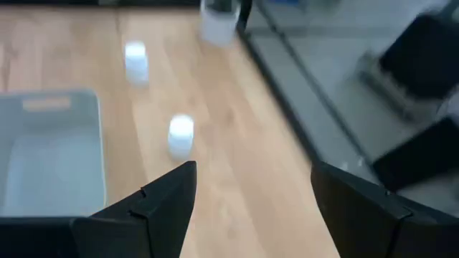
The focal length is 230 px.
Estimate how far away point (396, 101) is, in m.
1.987
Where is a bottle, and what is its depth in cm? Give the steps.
Position in the image: (136, 58)
Edges: (125, 63), (148, 63)
Apparent size = 148 − 125 = 23 px
Real size ≈ 4.0 cm
Distance = focal length × real size ÷ apparent size = 230 × 4.0 ÷ 23 = 40.0 cm
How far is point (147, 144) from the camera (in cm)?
39.2
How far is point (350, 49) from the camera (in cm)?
238.5
